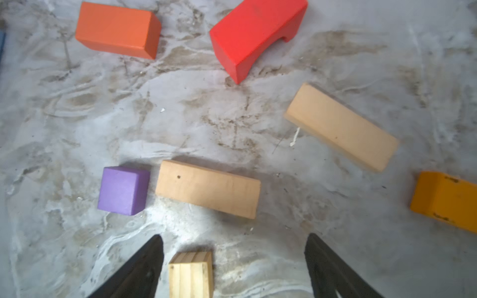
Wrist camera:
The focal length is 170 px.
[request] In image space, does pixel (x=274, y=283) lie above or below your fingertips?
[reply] Pixel (x=274, y=283) appears below the fingertips in the photo.
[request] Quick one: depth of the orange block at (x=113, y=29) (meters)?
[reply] The depth is 0.130 m.
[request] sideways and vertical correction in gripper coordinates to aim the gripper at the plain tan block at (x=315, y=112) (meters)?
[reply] To center the plain tan block at (x=315, y=112) on the tool axis, the gripper moves 0.058 m to the right and 0.056 m up.
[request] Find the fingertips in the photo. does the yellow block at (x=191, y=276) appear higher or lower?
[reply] In the photo, the yellow block at (x=191, y=276) appears lower than the fingertips.
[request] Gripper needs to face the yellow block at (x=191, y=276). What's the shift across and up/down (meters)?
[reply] You'd go 0.030 m to the left and 0.043 m down.
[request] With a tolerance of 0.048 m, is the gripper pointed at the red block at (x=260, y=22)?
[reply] No
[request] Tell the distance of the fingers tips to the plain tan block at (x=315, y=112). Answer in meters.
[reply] approx 0.096 m
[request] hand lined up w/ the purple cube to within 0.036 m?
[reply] No
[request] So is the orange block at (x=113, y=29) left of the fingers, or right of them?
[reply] Hmm, left.
